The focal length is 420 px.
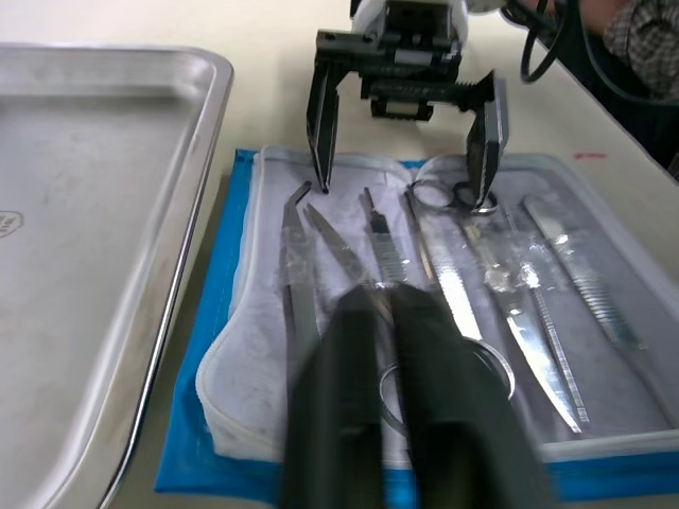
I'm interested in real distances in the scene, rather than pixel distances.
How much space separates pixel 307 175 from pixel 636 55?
77.2 centimetres

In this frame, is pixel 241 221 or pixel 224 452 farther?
pixel 241 221

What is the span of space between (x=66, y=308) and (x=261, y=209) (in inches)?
3.57

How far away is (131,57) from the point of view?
28.5cm

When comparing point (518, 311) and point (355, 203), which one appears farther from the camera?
point (355, 203)

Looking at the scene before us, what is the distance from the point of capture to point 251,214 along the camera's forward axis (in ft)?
0.63

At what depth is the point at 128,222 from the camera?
201 mm

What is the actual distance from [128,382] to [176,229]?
0.07m

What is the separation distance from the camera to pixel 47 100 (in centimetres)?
28.6

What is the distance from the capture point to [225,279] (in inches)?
6.38

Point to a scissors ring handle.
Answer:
(490, 371)

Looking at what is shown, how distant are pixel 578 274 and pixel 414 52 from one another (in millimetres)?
136

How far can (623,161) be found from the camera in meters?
0.25

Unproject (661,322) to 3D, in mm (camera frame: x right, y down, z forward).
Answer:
(125, 26, 160)

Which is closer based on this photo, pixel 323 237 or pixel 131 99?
pixel 323 237

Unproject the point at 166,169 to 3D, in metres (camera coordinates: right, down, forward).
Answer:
(-0.097, -0.049, 0.231)

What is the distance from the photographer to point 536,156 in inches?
9.44

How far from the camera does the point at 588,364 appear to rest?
0.15m
